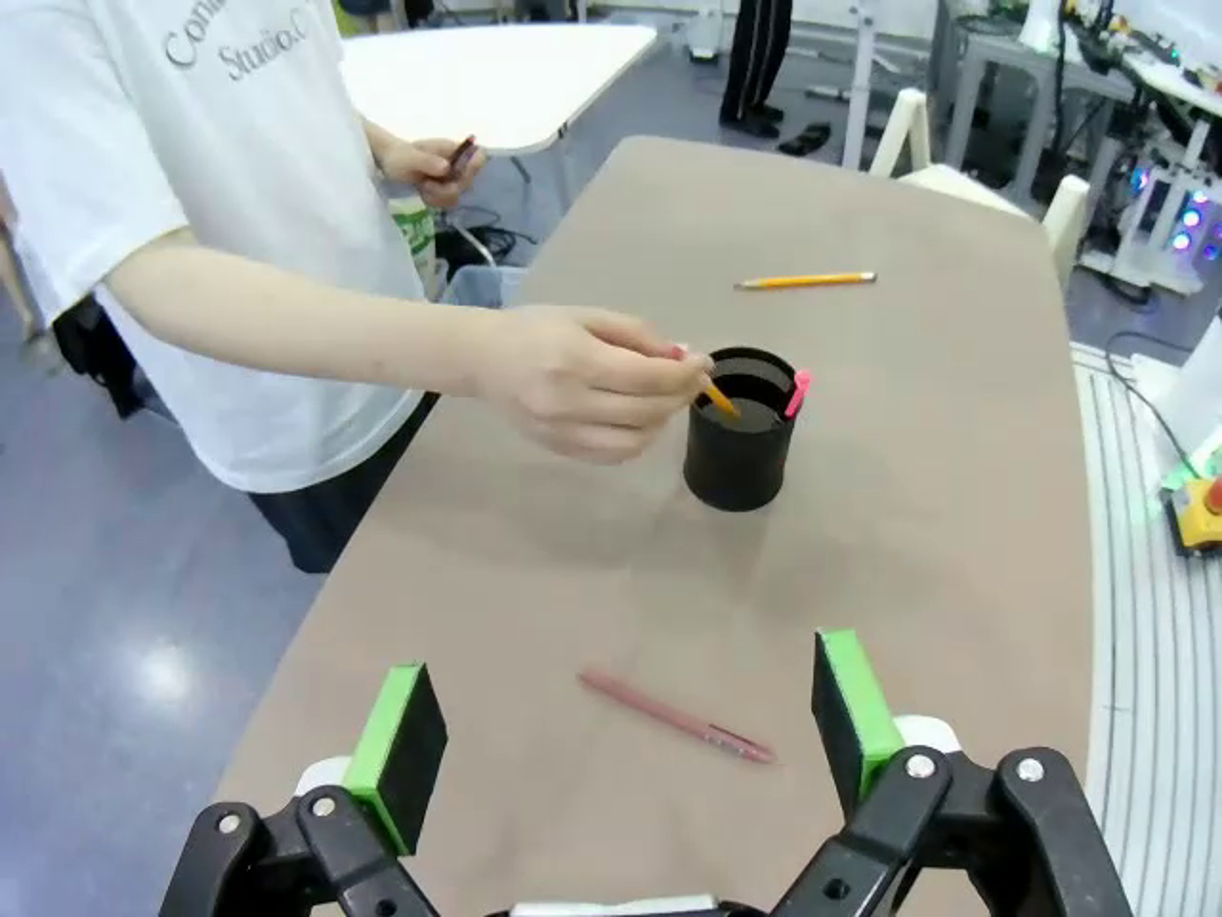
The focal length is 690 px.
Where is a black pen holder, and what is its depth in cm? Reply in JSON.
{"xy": [741, 436], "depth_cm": 46.6}
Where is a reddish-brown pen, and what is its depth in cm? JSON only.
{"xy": [678, 717], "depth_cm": 44.2}
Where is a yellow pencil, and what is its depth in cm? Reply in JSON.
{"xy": [804, 281], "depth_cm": 69.5}
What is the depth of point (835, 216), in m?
0.773
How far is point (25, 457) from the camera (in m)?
1.938
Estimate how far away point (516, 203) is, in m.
2.514
